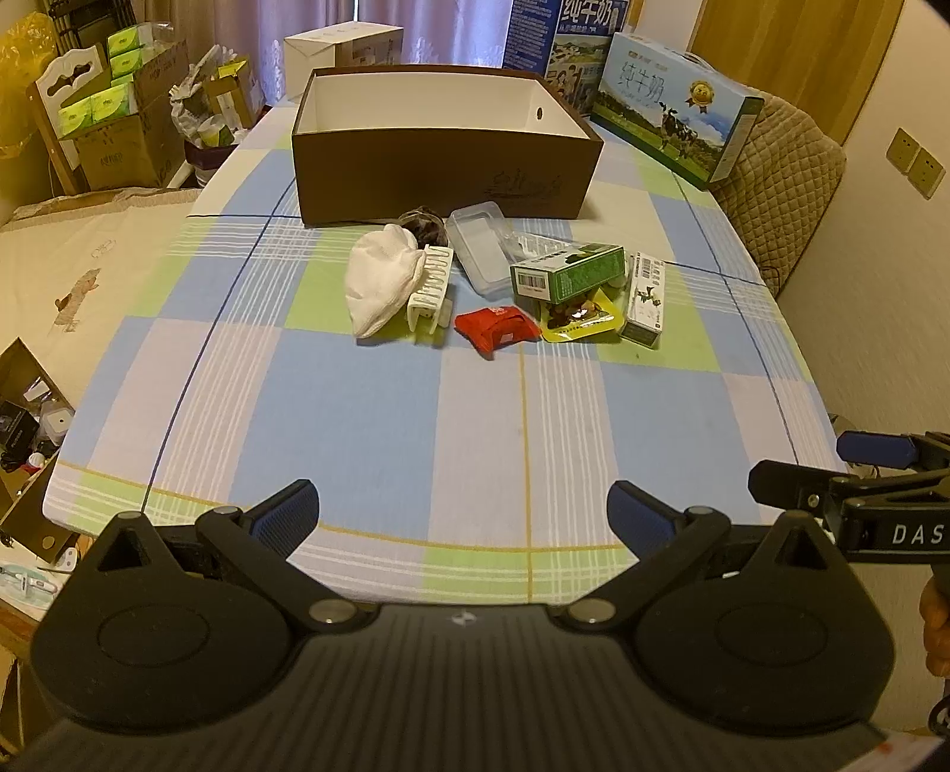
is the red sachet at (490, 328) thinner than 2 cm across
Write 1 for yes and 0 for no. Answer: 0
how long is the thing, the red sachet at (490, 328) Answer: 5.9 cm.
